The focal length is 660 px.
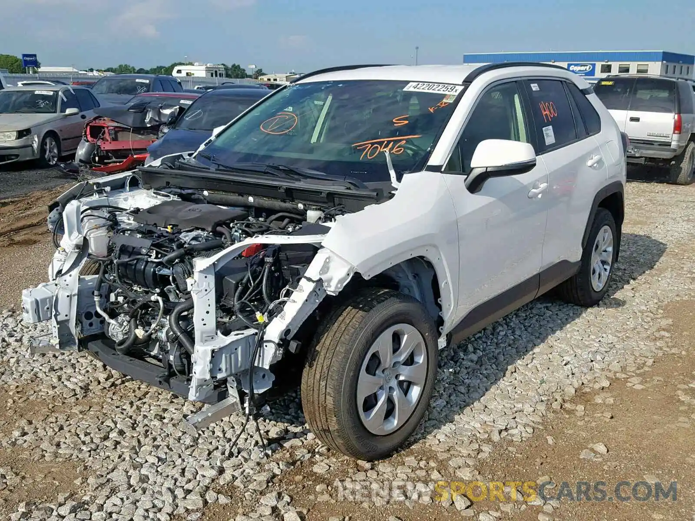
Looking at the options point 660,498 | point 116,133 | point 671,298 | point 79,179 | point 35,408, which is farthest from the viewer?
point 116,133

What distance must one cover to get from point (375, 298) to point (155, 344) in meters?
1.21

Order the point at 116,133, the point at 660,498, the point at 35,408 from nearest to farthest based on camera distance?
the point at 660,498, the point at 35,408, the point at 116,133

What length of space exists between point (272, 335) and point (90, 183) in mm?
2085

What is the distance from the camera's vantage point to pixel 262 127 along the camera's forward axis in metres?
4.62

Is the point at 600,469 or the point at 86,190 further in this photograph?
the point at 86,190

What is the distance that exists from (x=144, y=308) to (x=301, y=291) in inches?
41.7

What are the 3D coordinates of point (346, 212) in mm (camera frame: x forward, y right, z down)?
(3496, -3, -254)

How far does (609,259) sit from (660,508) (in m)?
3.02

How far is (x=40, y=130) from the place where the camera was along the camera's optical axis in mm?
12836

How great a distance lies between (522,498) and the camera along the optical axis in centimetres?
315

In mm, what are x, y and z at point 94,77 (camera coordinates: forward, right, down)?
(33406, -12800, -9262)

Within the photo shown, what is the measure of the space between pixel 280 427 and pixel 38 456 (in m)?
1.26

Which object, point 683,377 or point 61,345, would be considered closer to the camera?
point 61,345

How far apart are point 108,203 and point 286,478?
209cm

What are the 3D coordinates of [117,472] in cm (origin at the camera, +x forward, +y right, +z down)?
(328, -114, 105)

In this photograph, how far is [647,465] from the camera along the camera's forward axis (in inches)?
134

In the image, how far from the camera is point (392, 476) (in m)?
3.28

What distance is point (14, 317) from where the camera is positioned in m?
5.28

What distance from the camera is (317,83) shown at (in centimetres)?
477

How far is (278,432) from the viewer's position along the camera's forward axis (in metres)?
3.63

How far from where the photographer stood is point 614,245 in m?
5.79

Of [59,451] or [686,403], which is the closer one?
[59,451]
